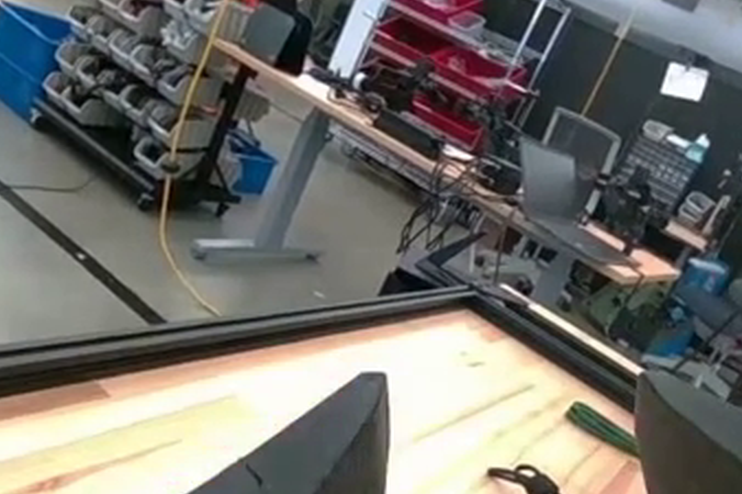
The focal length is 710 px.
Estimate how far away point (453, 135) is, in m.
2.827
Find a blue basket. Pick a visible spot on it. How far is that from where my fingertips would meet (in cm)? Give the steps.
Where the fingertips would meet: at (519, 410), depth ≈ 11.0 cm
Blue basket: at (31, 29), depth ≈ 338.9 cm
Forward = object depth - fingertip depth = 338.9 - 11.0 = 327.9 cm
Right of the fingertips ≈ -203.8 cm
Down from the fingertips ≈ -125.4 cm
Distance = √(forward² + right² + down²) = √(327.9² + (-203.8)² + (-125.4)²) = 405.9 cm
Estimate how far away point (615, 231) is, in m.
2.687
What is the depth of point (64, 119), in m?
3.314
